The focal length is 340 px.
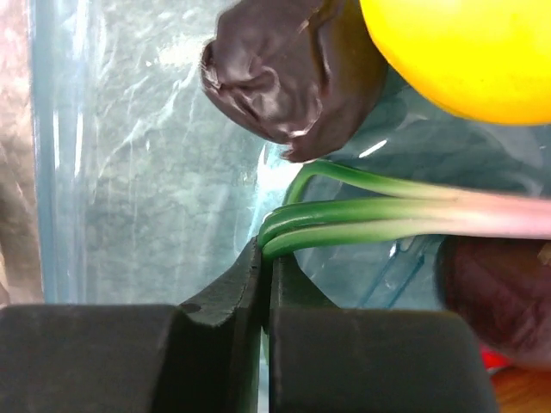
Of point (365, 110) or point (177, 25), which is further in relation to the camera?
point (177, 25)

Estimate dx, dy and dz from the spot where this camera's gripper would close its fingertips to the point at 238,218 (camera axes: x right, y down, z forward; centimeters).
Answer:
(-1.9, -1.1, 3.7)

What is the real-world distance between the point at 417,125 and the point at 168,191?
136 millimetres

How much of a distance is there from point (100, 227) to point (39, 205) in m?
0.052

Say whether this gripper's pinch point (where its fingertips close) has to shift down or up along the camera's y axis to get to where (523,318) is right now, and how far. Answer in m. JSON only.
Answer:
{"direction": "down", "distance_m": 0.019}

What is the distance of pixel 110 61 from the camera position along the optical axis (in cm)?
17.0

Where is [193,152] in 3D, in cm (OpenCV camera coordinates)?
(-4.7, -2.7, 17.8)

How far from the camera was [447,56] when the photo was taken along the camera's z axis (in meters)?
0.072

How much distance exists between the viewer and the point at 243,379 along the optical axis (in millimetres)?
63

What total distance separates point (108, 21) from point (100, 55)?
1.7 centimetres

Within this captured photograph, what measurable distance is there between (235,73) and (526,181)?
0.121 m

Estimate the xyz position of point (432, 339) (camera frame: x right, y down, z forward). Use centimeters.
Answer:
(1.4, 1.3, 3.2)

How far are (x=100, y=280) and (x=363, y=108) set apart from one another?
0.235 metres

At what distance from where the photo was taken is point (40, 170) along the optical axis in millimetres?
220

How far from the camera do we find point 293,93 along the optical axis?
9.6 cm

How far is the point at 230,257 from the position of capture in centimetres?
20.1

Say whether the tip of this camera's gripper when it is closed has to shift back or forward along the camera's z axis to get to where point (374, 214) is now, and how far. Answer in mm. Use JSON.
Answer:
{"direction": "back", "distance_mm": 36}

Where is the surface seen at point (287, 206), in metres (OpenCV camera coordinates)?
(0.002, 0.001, 0.126)

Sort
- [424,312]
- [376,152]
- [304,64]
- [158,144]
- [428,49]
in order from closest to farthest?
[424,312]
[428,49]
[304,64]
[376,152]
[158,144]

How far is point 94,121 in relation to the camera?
189 millimetres

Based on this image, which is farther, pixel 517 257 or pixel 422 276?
pixel 422 276

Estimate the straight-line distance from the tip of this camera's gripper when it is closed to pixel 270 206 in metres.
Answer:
0.033

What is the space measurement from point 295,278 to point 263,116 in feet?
0.159

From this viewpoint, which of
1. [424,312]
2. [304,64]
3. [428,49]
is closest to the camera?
[424,312]

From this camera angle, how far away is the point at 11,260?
277 mm

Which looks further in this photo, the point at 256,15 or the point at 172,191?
the point at 172,191

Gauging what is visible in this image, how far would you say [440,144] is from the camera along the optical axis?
139 mm
